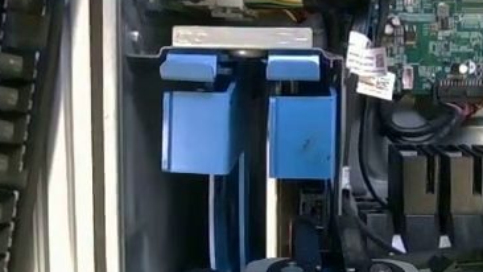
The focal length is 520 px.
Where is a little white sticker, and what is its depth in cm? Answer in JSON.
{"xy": [370, 86], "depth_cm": 24.0}
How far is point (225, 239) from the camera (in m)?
0.202
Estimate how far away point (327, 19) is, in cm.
25.3
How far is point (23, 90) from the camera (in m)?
0.301
